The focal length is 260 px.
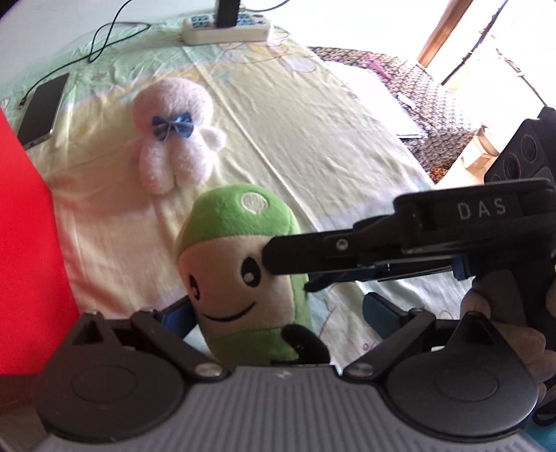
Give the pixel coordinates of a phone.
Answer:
[41,107]

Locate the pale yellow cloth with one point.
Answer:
(312, 138)

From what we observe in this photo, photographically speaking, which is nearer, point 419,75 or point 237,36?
point 237,36

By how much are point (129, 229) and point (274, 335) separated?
0.17 metres

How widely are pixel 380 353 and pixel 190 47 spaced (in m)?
0.48

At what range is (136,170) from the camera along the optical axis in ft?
0.73

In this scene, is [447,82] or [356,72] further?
[447,82]

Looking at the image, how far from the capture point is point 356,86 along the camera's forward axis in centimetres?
58.3

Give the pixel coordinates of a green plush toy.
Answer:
(240, 264)

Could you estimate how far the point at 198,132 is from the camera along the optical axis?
0.22 m

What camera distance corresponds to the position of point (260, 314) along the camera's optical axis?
4.50 inches

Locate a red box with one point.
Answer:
(24,243)

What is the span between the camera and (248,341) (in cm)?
11.2

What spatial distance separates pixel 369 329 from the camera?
0.21 meters

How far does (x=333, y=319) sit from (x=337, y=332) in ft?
0.04

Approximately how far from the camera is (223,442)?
0.04 metres

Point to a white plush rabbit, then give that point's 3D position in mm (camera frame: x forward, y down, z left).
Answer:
[173,138], at (202, -81, 99)

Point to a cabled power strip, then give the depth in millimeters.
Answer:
[227,36], 351 millimeters

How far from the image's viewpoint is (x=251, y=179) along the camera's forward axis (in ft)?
0.82

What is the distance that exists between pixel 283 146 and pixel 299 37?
2.002 ft

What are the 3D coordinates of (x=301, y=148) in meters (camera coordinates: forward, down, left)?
(0.286, -0.095, -0.018)

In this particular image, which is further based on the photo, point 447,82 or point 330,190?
point 447,82

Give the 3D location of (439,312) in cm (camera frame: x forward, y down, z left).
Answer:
(23.9, 9.0, -17.0)
